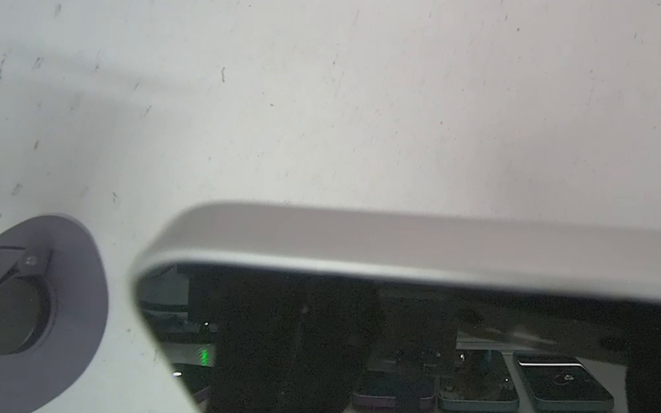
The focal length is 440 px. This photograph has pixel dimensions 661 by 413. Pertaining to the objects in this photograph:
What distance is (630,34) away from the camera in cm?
18.4

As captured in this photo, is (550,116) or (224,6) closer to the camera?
(550,116)

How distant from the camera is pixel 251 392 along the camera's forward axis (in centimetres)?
6.6

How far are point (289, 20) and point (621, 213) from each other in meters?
0.192

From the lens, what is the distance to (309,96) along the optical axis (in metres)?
0.231

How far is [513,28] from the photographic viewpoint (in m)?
0.204

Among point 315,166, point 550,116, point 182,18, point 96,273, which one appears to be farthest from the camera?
point 182,18

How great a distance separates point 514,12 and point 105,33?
23.2 centimetres

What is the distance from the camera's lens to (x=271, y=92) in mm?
239

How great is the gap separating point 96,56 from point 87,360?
0.151 meters

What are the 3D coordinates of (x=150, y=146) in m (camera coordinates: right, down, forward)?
(-0.090, -0.030, 0.253)

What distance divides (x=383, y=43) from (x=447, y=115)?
5.2 cm

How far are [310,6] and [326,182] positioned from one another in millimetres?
96

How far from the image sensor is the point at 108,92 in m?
0.269

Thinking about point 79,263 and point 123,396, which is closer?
point 123,396

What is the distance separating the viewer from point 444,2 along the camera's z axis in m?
0.219

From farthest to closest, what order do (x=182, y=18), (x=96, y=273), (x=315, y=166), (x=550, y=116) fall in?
1. (x=182, y=18)
2. (x=96, y=273)
3. (x=315, y=166)
4. (x=550, y=116)

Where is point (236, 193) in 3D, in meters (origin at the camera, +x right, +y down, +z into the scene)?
(-0.043, -0.007, 0.232)

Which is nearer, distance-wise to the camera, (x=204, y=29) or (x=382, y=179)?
(x=382, y=179)

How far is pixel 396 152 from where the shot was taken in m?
0.210

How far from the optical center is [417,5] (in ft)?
0.732

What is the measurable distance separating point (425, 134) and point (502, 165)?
40mm

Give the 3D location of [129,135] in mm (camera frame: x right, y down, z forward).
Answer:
(-102, -36, 259)
